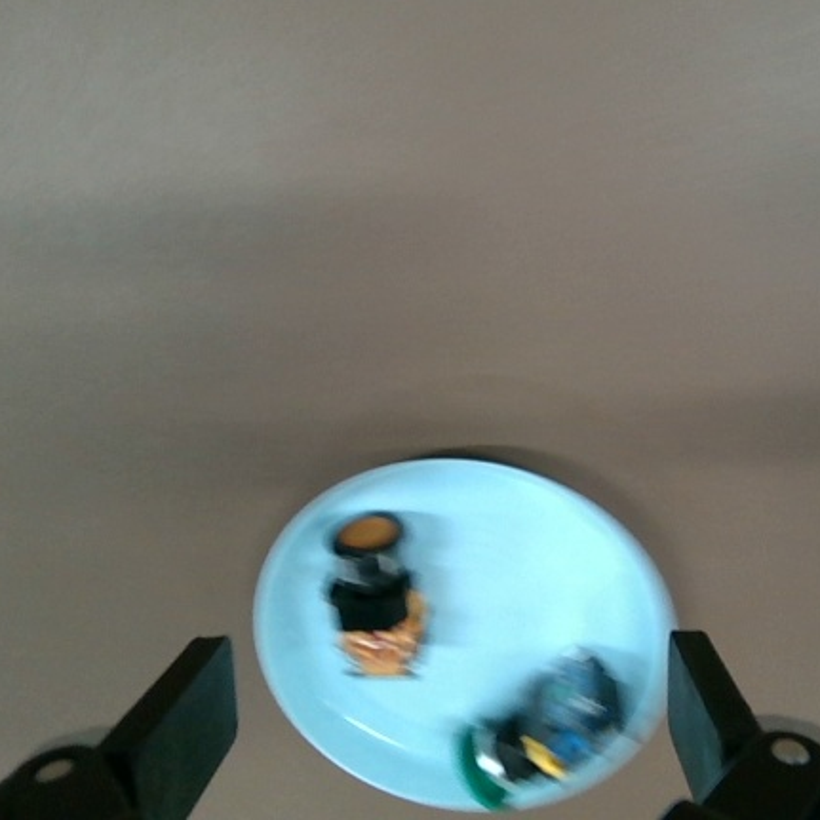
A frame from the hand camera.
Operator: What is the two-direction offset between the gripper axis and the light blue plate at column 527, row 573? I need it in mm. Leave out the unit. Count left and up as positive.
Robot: [-22, -44]
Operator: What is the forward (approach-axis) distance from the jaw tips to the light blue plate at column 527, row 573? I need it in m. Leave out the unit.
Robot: 0.168
